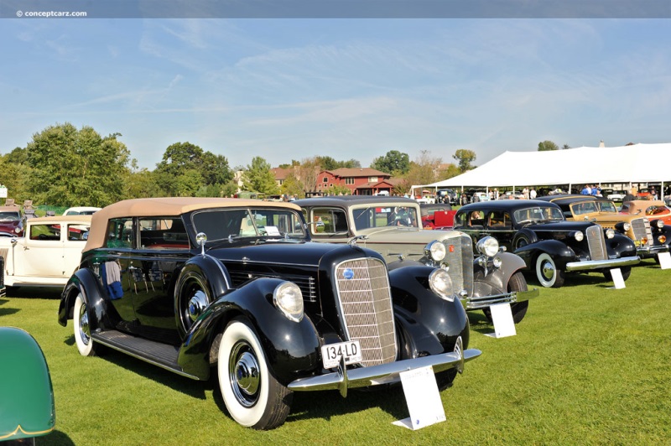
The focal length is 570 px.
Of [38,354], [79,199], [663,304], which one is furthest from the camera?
[79,199]

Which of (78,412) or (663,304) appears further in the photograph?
(663,304)

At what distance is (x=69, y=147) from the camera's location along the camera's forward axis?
46.3 meters

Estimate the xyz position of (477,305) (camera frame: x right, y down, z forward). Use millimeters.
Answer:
(1815, 1055, 7230)

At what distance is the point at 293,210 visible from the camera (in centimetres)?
659

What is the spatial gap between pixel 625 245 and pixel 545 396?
8006 millimetres

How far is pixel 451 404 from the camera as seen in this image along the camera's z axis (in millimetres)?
4773

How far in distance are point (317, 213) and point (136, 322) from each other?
370cm

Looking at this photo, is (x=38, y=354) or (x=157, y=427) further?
(x=157, y=427)

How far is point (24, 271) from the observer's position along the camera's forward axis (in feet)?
36.9

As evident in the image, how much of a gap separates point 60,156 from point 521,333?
45.8 meters

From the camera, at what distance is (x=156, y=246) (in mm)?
6098

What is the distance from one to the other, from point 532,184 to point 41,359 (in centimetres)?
3828

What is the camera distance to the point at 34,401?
103 inches

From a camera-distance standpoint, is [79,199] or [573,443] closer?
[573,443]

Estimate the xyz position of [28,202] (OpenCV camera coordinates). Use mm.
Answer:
(-18762, -1258, 34656)

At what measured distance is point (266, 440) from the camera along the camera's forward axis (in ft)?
13.5

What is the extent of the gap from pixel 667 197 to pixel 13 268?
1244 inches

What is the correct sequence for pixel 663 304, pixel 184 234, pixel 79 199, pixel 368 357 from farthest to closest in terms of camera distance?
pixel 79 199 > pixel 663 304 > pixel 184 234 > pixel 368 357

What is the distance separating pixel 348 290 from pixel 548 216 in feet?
30.8

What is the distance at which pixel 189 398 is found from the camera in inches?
202

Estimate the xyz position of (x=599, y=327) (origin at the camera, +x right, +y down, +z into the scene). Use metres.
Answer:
(3.44, 1.36, 7.38)

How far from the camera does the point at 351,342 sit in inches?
171
